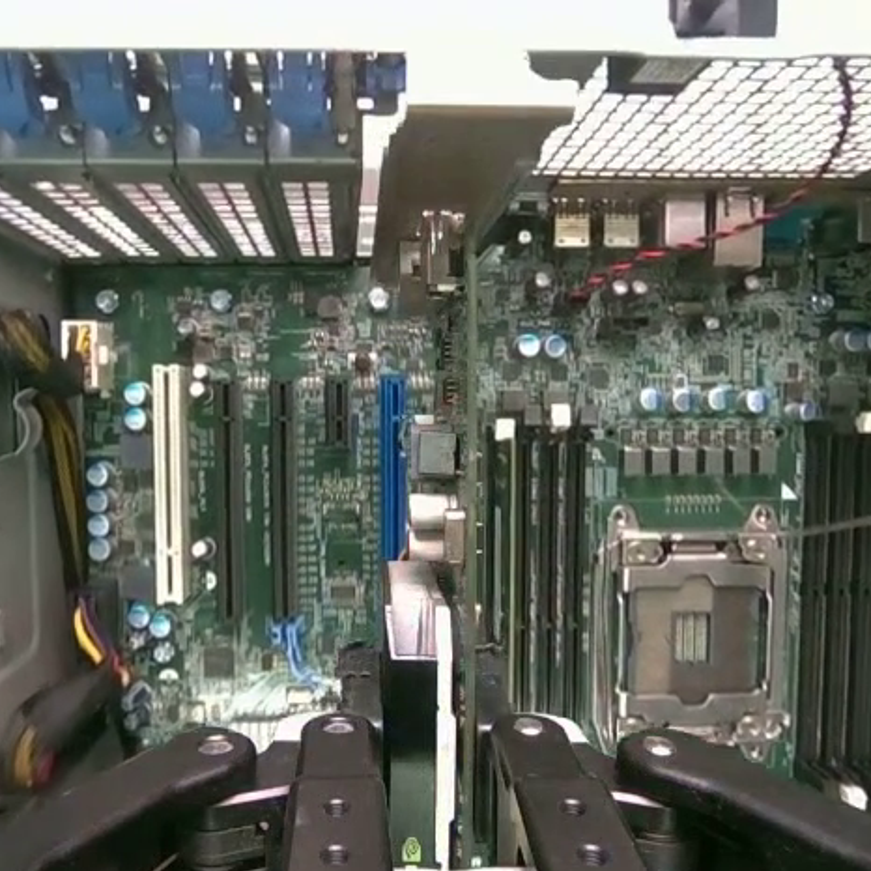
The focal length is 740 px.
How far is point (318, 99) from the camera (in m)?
0.153
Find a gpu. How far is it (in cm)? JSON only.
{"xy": [415, 718], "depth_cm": 11.9}
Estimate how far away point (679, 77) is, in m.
0.140
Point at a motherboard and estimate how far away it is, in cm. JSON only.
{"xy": [324, 486], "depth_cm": 27.7}
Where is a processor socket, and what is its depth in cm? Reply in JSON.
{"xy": [694, 638], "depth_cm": 28.3}
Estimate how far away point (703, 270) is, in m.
0.275
